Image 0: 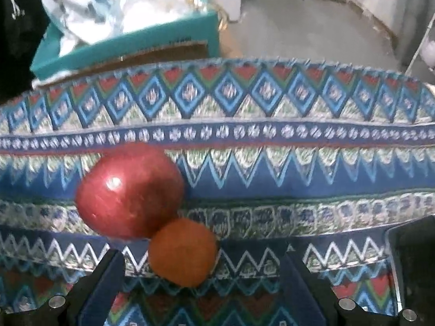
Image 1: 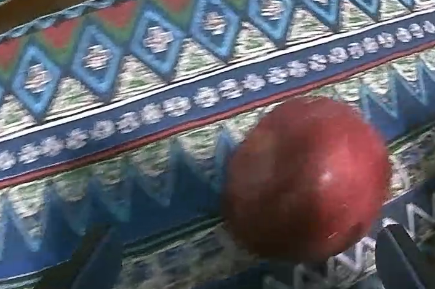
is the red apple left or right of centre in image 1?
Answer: right
